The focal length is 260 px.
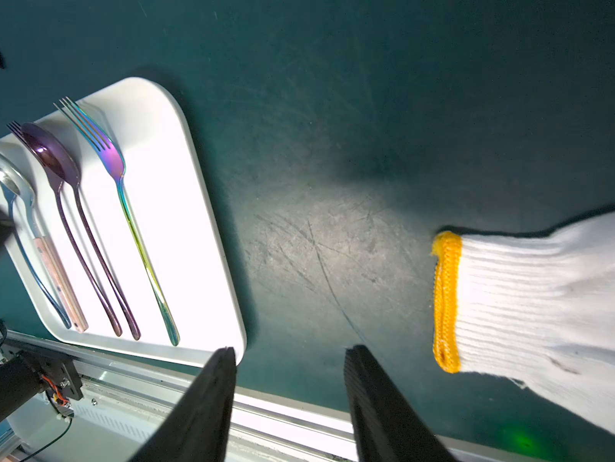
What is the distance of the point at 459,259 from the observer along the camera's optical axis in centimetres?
14.3

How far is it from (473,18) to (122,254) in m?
0.290

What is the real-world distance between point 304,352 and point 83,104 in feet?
0.805

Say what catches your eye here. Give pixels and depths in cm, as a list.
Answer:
- rainbow fork (113, 161): 19.2 cm
- silver spoon (0, 172): 22.4 cm

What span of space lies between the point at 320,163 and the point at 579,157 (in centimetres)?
11.5

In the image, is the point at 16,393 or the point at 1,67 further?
the point at 16,393

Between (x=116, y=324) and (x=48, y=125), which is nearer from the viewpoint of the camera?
(x=48, y=125)

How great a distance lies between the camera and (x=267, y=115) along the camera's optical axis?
153 mm

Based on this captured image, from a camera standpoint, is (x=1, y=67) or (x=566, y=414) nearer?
(x=566, y=414)

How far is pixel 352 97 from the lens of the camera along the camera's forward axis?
13.9 cm

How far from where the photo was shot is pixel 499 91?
0.403 ft

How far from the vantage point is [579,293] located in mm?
134

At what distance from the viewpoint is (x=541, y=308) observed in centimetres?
14.0

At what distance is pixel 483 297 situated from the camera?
0.146 meters

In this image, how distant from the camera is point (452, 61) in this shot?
4.85 inches

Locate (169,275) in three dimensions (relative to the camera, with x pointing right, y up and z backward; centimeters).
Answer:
(-12.2, -3.6, -21.8)

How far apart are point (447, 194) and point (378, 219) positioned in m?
0.036

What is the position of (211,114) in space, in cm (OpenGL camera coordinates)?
(-6.3, 7.1, -16.2)
